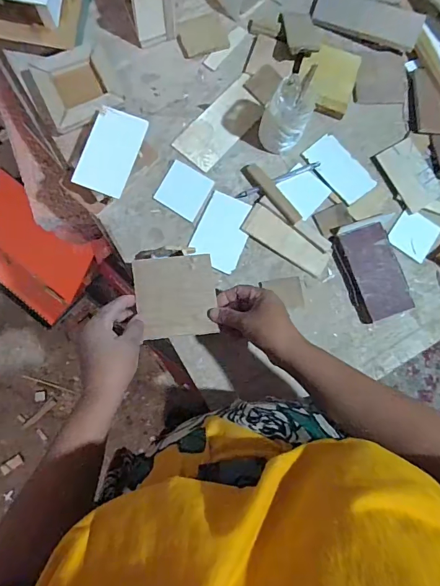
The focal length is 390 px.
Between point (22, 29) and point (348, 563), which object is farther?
point (22, 29)

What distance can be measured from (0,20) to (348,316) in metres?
0.660

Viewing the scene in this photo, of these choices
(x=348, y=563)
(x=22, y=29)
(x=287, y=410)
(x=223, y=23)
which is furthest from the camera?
(x=223, y=23)

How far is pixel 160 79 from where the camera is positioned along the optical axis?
60.5 centimetres

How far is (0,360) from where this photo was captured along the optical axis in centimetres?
123.8

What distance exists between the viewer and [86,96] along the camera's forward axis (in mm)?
580

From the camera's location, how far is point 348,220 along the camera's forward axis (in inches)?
23.31

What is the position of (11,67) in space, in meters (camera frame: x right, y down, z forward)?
(-0.311, -0.336, 0.579)

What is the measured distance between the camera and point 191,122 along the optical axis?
597mm

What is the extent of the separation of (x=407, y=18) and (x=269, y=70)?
260 mm

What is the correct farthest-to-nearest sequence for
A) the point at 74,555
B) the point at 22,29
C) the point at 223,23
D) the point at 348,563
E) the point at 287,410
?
the point at 223,23 → the point at 22,29 → the point at 287,410 → the point at 74,555 → the point at 348,563

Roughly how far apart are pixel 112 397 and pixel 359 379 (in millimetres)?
266

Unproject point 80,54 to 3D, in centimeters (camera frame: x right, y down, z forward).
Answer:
(-20.6, -35.2, 57.6)

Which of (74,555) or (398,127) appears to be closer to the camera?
(74,555)

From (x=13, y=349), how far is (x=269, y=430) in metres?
1.140

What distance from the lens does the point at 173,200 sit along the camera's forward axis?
1.898ft

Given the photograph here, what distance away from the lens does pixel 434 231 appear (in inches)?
23.73

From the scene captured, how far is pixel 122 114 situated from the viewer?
0.539 metres

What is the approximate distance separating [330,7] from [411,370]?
95.1 cm

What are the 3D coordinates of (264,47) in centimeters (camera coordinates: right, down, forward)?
(7.0, -39.0, 61.7)

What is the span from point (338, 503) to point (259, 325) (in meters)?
0.249

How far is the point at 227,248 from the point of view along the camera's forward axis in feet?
1.898

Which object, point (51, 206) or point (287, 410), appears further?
point (51, 206)
